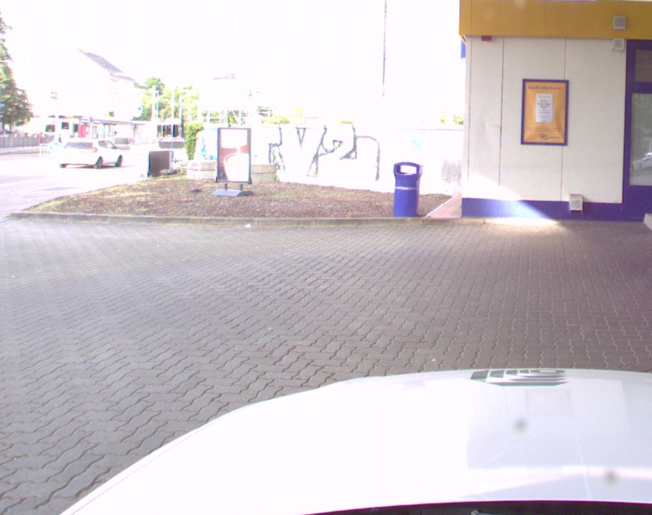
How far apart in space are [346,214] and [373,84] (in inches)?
1206

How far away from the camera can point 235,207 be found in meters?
11.9

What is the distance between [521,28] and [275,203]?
6.03 metres

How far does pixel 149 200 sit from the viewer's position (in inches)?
541

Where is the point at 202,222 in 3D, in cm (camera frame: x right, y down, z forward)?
(-194, -64, 1092)

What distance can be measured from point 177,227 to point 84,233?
1.45m

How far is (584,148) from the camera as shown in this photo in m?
8.38

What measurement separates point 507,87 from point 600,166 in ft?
6.47

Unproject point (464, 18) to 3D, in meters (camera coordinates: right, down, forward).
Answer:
(2.08, -3.70, 8.57)

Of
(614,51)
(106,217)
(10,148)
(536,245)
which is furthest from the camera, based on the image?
(10,148)

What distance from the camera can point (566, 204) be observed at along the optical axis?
28.4ft

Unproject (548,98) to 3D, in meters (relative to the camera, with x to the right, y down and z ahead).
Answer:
(3.42, -2.41, 8.42)

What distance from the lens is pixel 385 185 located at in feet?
51.7

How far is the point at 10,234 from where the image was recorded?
463 inches

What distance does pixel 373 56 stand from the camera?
38.7 metres

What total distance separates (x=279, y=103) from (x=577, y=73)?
1319 inches

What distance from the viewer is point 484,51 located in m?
8.68

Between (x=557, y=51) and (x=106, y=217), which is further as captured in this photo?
(x=106, y=217)

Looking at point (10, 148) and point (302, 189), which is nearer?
point (302, 189)

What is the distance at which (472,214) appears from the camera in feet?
30.2

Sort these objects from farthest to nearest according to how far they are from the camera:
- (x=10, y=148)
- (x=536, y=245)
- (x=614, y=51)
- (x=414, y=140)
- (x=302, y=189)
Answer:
1. (x=10, y=148)
2. (x=302, y=189)
3. (x=414, y=140)
4. (x=614, y=51)
5. (x=536, y=245)

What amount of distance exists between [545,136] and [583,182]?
97 centimetres

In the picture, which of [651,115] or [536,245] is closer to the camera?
[536,245]
